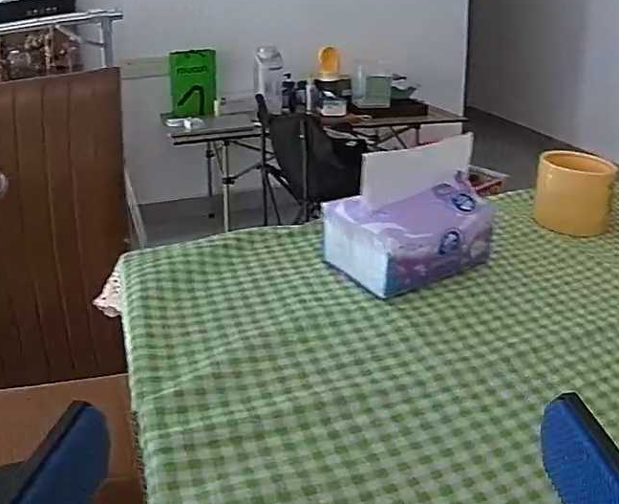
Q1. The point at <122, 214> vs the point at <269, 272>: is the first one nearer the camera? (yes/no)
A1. no

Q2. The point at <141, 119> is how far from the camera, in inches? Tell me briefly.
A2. The depth is 93.5 inches.

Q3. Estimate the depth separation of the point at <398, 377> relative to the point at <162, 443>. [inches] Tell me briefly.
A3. The point at <398, 377> is 2.4 inches farther back.

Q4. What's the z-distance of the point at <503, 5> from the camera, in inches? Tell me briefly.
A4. The depth is 150.6 inches.

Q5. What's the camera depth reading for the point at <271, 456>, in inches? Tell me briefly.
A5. Somewhere near 13.1 inches.

